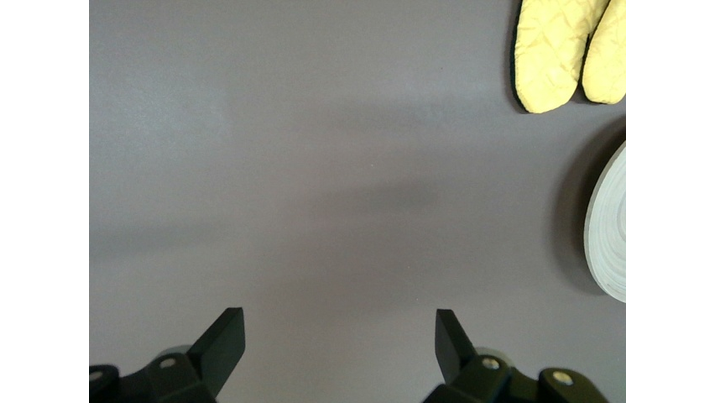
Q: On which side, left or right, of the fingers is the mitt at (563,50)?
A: right
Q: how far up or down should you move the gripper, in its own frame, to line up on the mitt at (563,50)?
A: up: 229 millimetres
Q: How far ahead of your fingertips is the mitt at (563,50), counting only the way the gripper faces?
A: 250 millimetres
